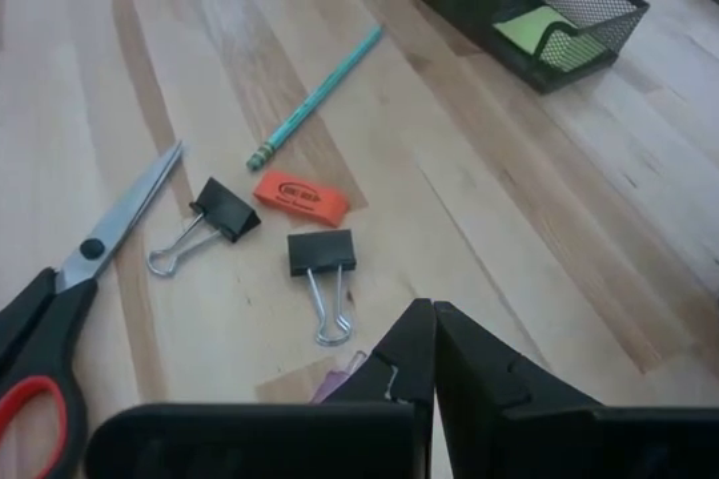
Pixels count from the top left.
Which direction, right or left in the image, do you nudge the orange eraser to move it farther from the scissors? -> Right
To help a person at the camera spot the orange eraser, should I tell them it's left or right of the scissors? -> Right
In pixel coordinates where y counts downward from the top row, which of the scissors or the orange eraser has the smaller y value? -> The orange eraser
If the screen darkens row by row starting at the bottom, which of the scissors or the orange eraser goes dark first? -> The scissors
